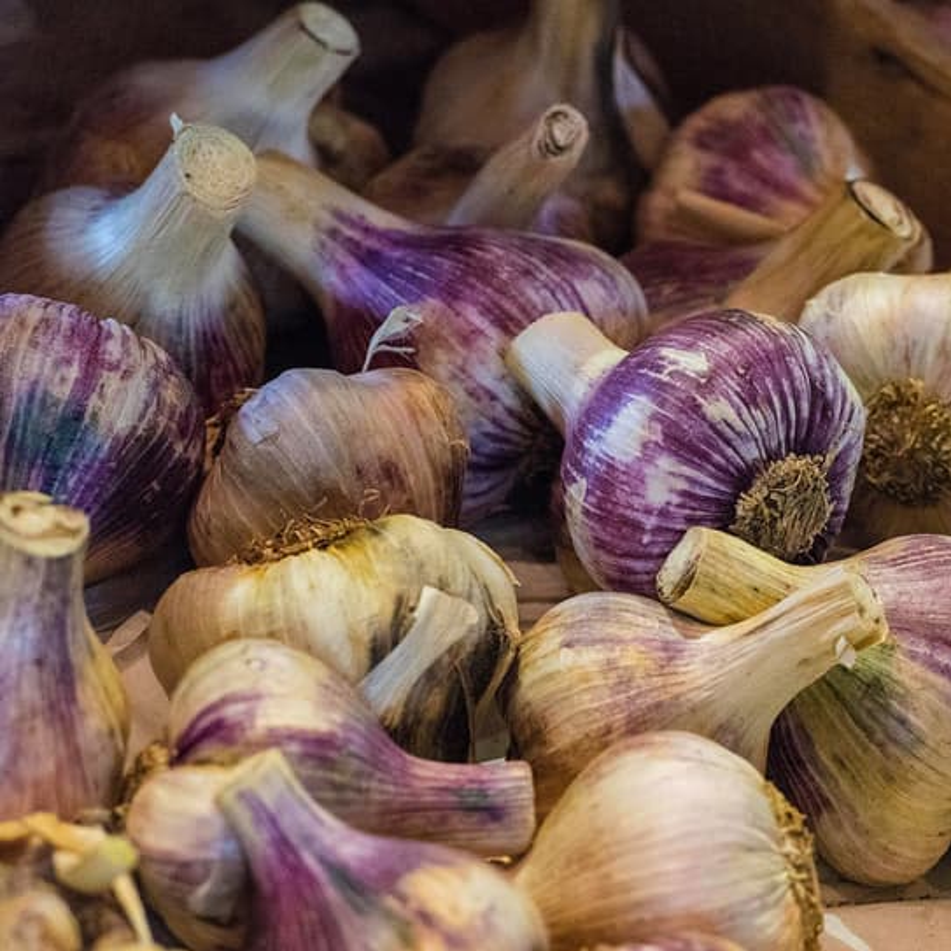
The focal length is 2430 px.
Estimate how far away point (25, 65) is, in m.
0.578
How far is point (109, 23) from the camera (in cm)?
59.5
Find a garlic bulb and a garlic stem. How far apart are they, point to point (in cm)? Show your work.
Garlic bulb: at (442, 305), depth ≈ 51.3 cm
Garlic stem: at (524, 172), depth ≈ 54.8 cm
Offset across the image ≈ 3.5 cm
Depth offset = 54.8 - 51.3 = 3.5 cm
Total distance = sqrt(offset across the image^2 + depth offset^2) = sqrt(3.5^2 + 3.5^2) = 4.9 cm
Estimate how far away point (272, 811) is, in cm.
38.7
